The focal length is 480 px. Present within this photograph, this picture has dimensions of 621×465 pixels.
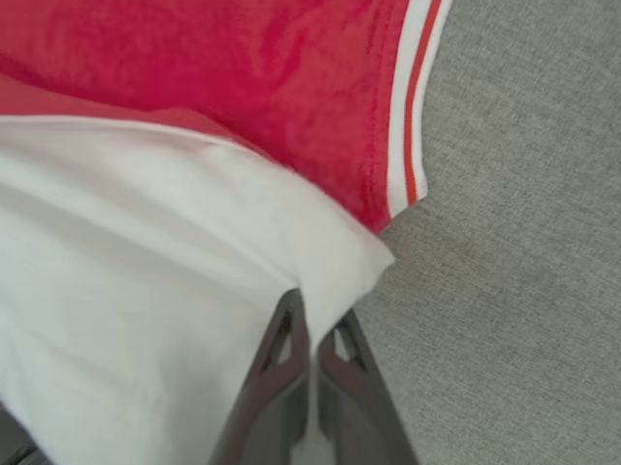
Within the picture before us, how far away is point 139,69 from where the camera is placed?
0.573 feet

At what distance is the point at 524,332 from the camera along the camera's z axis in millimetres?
186

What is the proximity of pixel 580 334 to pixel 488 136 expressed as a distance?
8.4cm

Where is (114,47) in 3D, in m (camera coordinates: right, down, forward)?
(-0.072, -0.068, 0.175)

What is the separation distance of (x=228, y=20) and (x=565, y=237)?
14.5cm

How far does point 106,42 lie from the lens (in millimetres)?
175

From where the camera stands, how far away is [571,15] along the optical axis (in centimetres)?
17.0

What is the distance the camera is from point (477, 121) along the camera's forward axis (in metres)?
0.177

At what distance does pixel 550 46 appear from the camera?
17.2cm

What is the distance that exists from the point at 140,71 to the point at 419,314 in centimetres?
14.1

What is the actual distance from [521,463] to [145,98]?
210 millimetres

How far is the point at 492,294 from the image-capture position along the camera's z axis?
0.608 ft

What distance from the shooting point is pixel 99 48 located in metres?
0.175

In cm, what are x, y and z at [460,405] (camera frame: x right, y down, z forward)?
(6.2, 7.2, 19.5)

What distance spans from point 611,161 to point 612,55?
0.036 m

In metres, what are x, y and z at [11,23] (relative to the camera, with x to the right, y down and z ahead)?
(-0.113, -0.079, 0.177)

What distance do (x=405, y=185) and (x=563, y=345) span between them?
88 mm

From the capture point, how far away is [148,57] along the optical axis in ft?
0.570
